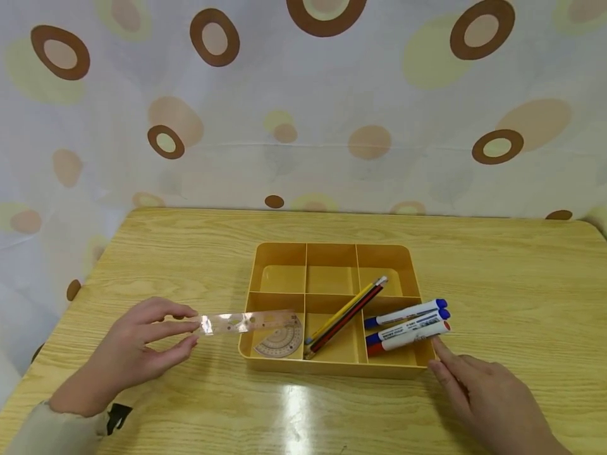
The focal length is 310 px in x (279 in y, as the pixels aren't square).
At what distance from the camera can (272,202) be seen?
697mm

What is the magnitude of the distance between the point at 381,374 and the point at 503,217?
45.8 centimetres

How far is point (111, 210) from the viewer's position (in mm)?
639

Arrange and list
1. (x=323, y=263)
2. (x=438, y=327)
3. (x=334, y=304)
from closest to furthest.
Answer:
1. (x=438, y=327)
2. (x=334, y=304)
3. (x=323, y=263)

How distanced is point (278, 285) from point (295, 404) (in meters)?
0.21

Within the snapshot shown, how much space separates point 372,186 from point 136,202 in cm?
52.8

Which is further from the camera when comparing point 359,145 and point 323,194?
point 323,194

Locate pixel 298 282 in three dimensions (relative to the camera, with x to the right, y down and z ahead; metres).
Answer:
(-0.009, 0.112, 0.571)

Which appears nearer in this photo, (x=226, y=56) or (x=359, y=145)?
(x=226, y=56)

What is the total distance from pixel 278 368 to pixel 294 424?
8.0cm

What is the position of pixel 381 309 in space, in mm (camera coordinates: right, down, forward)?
(117, 137, 477)

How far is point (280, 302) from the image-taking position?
0.54 metres

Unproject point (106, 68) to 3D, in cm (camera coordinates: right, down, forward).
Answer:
(-29.5, -26.5, 45.5)

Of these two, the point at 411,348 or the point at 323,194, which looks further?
the point at 323,194

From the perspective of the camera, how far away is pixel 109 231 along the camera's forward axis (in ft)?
2.15

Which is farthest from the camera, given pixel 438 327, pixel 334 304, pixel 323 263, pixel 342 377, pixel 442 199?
pixel 442 199

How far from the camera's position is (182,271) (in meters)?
0.60

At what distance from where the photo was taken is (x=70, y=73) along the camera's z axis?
43.4 centimetres

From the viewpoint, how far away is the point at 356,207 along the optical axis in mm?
694

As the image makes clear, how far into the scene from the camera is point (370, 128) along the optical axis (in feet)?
1.79

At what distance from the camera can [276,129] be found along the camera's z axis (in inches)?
21.69

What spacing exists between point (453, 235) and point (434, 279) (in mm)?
127

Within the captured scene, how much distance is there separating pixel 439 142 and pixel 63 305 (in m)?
0.74
